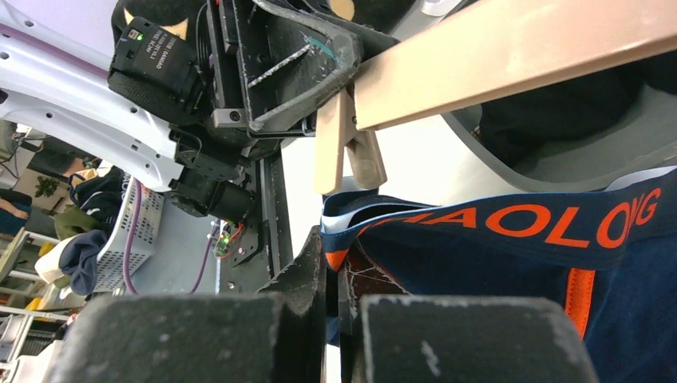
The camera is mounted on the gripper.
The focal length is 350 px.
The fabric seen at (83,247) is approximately 2.9 in in width.
